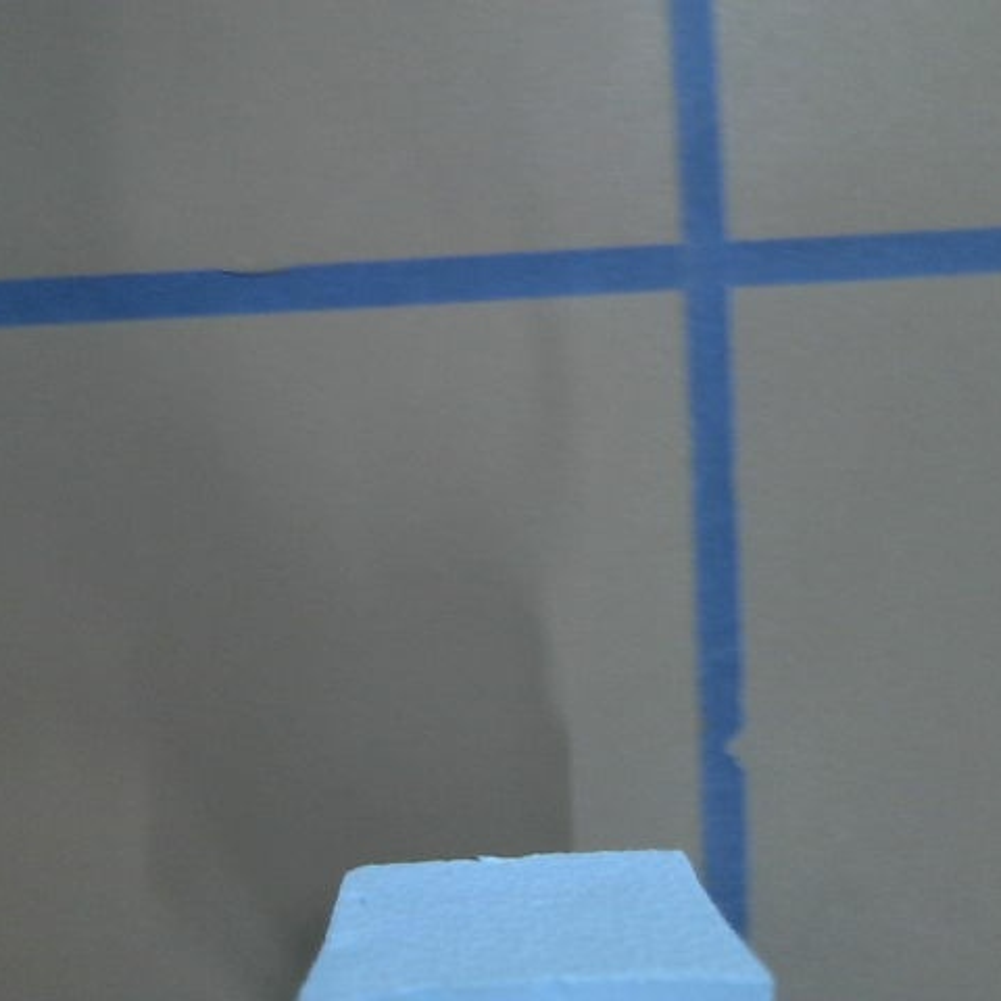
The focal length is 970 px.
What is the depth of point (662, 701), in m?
0.214
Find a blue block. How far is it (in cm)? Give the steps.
Position in the image: (603, 926)
Opposite edges: (330, 925), (728, 925)
Apparent size = 728 - 330 = 398 px
Physical size ≈ 6.6 cm
Distance = focal length * physical size / apparent size = 970 * 6.6 / 398 = 16.1 cm
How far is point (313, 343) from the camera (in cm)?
21.1
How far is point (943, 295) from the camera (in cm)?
21.5
